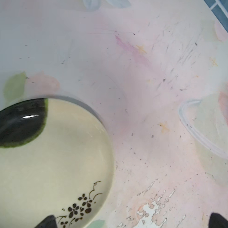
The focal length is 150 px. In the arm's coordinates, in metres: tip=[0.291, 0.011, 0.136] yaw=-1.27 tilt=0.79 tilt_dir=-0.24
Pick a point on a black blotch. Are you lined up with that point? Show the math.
Black blotch: pixel (15, 125)
Spot straight below the gripper: (89, 186)
Gap right in the picture ≈ -0.087 m
Gap up in the picture ≈ 0.068 m
Picture right, in the arm's axes = (cos(yaw), sin(yaw)) = (cos(-1.27), sin(-1.27)) = (0.296, -0.955)
Picture up, in the arm's axes = (-sin(yaw), cos(yaw)) = (0.955, 0.296)
Move = gap right · picture right + gap up · picture up = -0.087 · (0.296, -0.955) + 0.068 · (0.955, 0.296) = (0.039, 0.103) m
Target = tip + move = (0.291, 0.011) + (0.039, 0.103) = (0.330, 0.114) m
Distance to move = √(0.039² + 0.103²) = 0.110 m
Lined up (within 0.02 m)? 0.110 ≥ 0.02, so no
